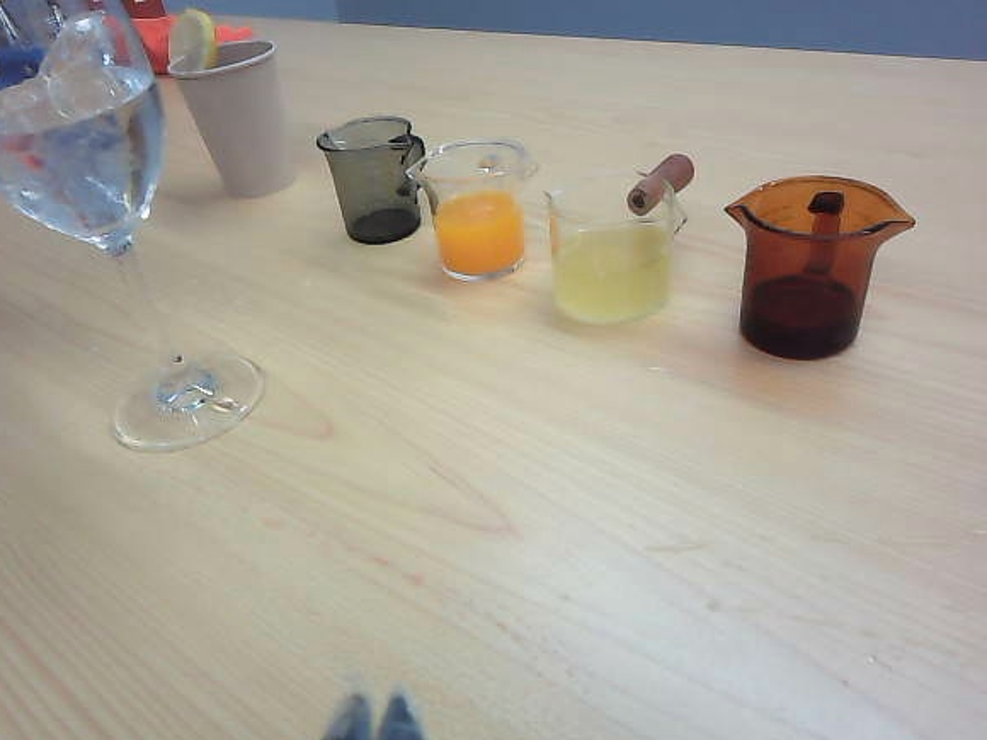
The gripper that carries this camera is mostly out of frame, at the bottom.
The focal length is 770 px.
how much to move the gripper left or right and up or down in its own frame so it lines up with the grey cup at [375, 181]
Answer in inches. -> 1.8 inches left and 1.8 inches down.
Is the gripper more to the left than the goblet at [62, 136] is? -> no
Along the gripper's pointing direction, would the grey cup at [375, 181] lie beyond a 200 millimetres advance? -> yes
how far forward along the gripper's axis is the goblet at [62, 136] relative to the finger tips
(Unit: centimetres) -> Roughly 22.0 centimetres.
